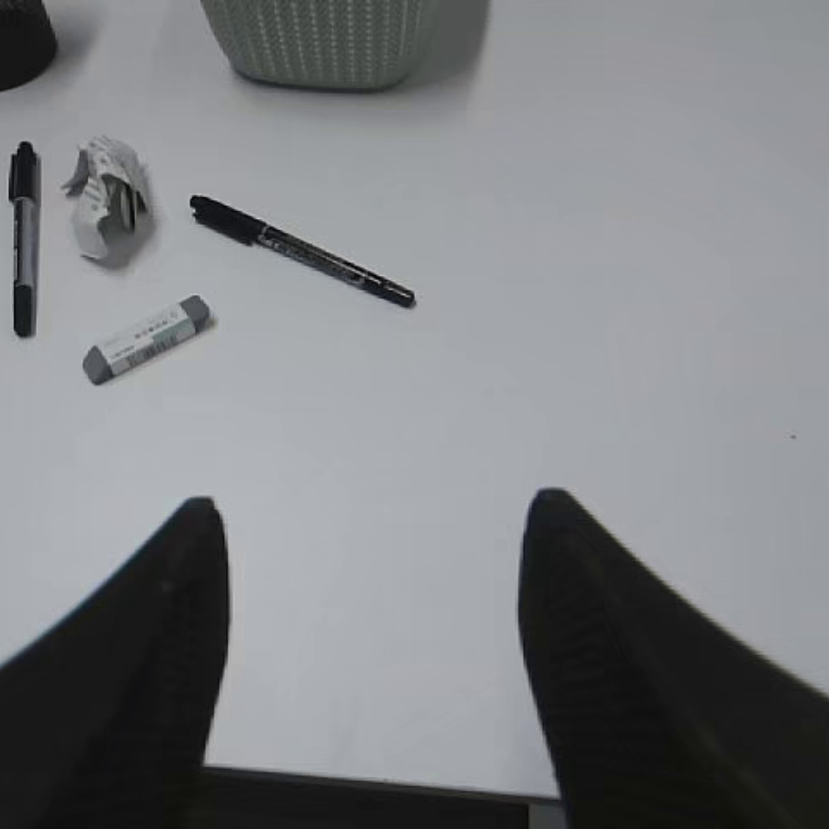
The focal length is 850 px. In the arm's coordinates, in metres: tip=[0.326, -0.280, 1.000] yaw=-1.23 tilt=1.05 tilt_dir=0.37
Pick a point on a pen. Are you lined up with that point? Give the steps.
Pen: at (232, 223)
Where the gripper would land if it went straight down: (399, 818)
Offset right in the picture ~ -0.081 m
Offset up in the picture ~ 0.286 m
Picture right, in the arm's axes = (cos(yaw), sin(yaw)) = (cos(-1.23), sin(-1.23)) = (0.334, -0.942)
Picture up, in the arm's axes = (-sin(yaw), cos(yaw)) = (0.942, 0.334)
Move = offset right * picture right + offset up * picture up = -0.081 * (0.334, -0.942) + 0.286 * (0.942, 0.334) = (0.242, 0.172) m
Target = tip + move = (0.326, -0.280) + (0.242, 0.172) = (0.568, -0.108) m
Distance to move = sqrt(0.242**2 + 0.172**2) = 0.297 m
Lined up (within 0.02 m)? 0.297 >= 0.02, so no
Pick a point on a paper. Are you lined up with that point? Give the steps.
Paper: at (109, 180)
Where the gripper would land if it went straight down: (399, 818)
Offset right in the picture ~ -0.139 m
Offset up in the picture ~ 0.288 m
Picture right, in the arm's axes = (cos(yaw), sin(yaw)) = (cos(-1.23), sin(-1.23)) = (0.334, -0.942)
Picture up, in the arm's axes = (-sin(yaw), cos(yaw)) = (0.942, 0.334)
Move = offset right * picture right + offset up * picture up = -0.139 * (0.334, -0.942) + 0.288 * (0.942, 0.334) = (0.225, 0.227) m
Target = tip + move = (0.326, -0.280) + (0.225, 0.227) = (0.551, -0.053) m
Distance to move = sqrt(0.225**2 + 0.227**2) = 0.320 m
Lined up (within 0.02 m)? 0.320 >= 0.02, so no
